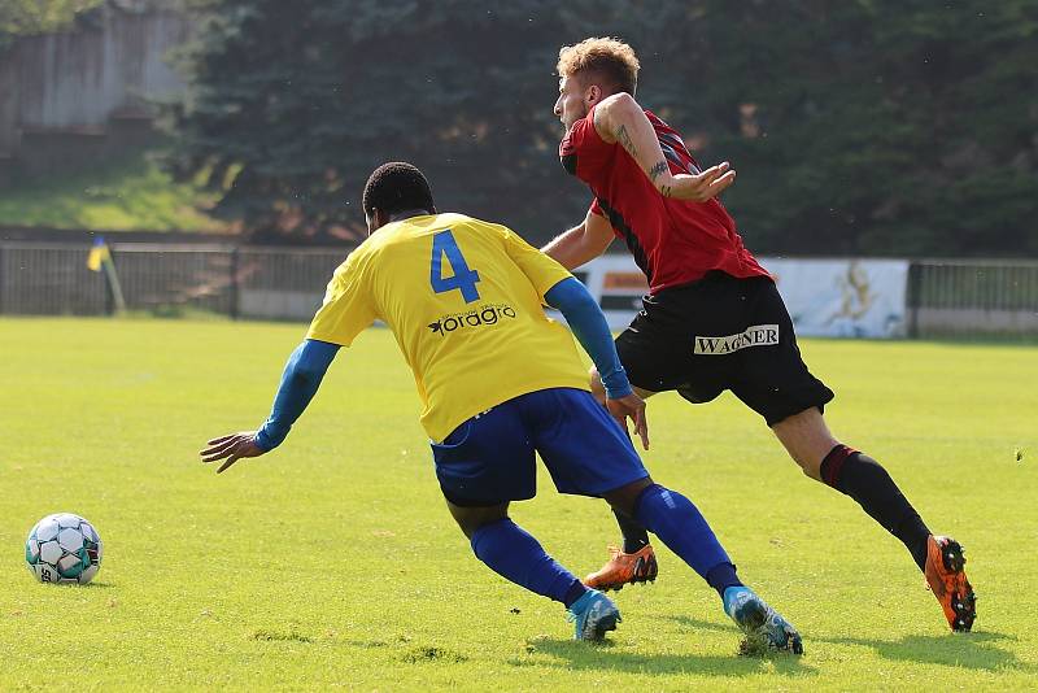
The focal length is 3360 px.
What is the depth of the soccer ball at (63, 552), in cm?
1357.8
